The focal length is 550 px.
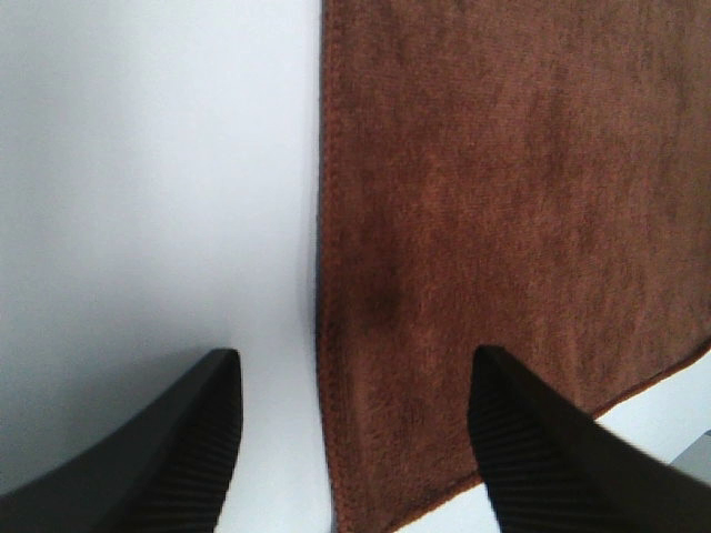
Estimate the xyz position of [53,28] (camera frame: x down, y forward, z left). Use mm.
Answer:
(-36, 94, 51)

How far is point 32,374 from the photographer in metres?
0.098

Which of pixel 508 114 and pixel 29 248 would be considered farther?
pixel 508 114

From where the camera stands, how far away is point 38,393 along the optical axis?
0.099m

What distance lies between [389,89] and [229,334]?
74 millimetres

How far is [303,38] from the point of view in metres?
0.126

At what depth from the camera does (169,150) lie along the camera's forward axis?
0.109 meters

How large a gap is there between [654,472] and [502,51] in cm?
13.5

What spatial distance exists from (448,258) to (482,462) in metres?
0.068

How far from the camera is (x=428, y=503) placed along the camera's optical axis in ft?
0.558

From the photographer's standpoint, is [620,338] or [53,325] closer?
[53,325]

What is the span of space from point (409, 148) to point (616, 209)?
12.9 cm

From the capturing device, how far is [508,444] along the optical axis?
9.8 centimetres

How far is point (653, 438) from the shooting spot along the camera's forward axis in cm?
29.4

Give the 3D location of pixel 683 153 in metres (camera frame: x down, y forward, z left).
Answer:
(-0.044, 0.277, -0.165)

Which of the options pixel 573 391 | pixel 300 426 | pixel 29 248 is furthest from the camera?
pixel 573 391

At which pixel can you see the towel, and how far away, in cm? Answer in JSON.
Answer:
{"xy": [511, 200], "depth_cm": 18.5}

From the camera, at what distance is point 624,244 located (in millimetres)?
244
